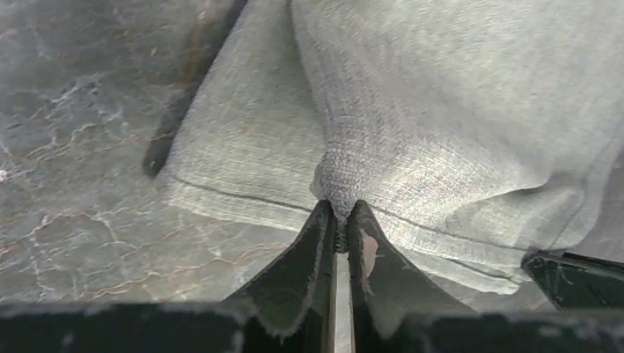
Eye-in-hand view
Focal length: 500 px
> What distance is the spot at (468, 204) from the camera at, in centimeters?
About 24.0 cm.
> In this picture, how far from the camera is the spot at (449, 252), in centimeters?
25.9 cm or so.
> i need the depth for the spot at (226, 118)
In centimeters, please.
Estimated at 18.0 cm.
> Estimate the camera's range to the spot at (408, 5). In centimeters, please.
Somewhere near 19.0 cm.
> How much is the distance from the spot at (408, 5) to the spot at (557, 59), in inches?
About 4.0 in apart.
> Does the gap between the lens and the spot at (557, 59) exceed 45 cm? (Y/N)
N
